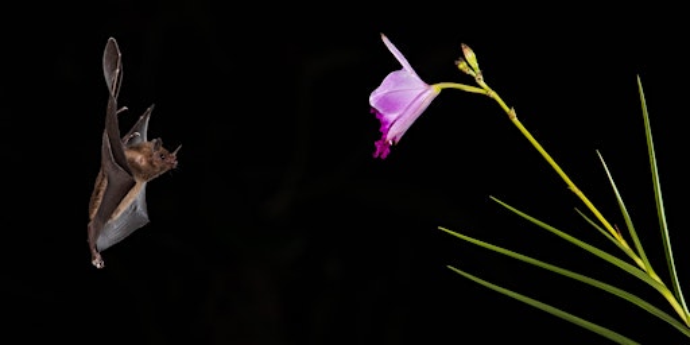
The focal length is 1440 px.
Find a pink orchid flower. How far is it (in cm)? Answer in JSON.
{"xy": [399, 101], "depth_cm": 73.1}
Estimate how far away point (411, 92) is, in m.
0.729
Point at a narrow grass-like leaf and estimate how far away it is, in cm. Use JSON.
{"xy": [599, 255], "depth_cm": 70.6}
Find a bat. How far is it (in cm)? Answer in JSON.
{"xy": [123, 170], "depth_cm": 72.4}
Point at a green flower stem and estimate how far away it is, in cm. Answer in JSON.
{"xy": [458, 86], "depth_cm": 69.0}
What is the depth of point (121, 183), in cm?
73.6
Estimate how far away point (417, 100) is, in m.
0.729
